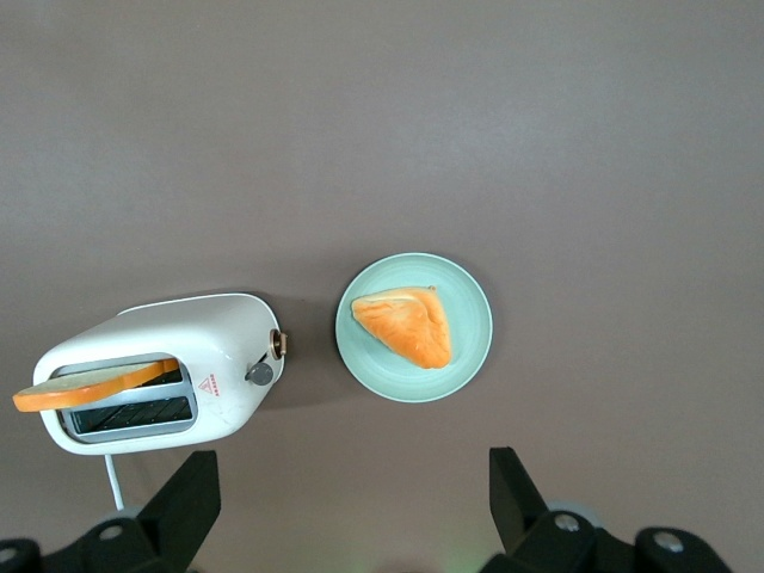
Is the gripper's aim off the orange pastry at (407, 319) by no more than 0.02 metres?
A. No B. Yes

A

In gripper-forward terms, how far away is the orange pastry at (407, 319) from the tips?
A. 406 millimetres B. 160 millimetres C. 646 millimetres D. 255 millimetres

A

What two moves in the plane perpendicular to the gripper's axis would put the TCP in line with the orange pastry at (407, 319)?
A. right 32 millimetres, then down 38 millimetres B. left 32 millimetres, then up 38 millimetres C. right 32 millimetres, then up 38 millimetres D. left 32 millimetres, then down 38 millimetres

A

